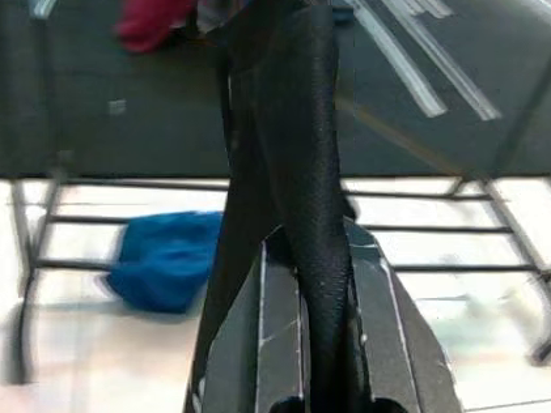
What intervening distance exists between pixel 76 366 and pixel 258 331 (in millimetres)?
963

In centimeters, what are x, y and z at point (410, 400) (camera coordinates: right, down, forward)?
(1.7, 2.4, 6.8)

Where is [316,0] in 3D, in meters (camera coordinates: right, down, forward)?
(0.009, -0.046, 0.116)

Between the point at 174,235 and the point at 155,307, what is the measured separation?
136 mm

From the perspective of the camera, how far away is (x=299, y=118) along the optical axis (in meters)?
0.10

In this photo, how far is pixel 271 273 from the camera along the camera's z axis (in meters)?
0.08

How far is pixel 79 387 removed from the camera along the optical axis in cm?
91.2

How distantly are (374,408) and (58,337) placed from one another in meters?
1.00

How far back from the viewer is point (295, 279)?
0.08 m

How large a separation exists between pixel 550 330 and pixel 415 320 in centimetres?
113.2

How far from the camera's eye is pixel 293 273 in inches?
3.21

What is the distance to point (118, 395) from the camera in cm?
91.6

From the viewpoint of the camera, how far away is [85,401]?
2.951ft

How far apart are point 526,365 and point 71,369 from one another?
33.93 inches

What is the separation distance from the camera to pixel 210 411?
0.07 m

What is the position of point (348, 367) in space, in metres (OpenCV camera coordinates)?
(0.010, 0.022, 0.075)

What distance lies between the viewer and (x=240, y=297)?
78 mm

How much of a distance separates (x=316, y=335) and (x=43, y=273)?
42.99 inches
